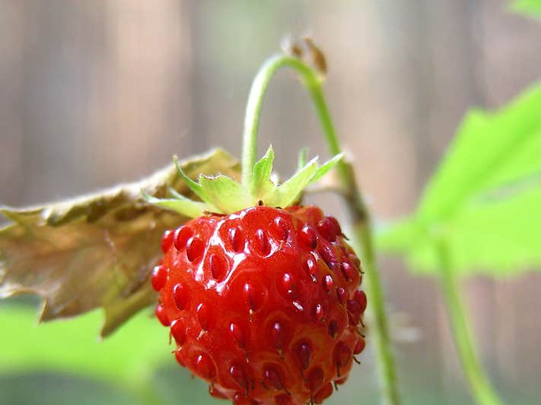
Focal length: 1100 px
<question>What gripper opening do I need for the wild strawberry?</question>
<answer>0.5 inches</answer>
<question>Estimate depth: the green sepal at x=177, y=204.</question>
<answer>2.4 inches</answer>
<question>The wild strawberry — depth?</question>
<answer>2.3 inches</answer>
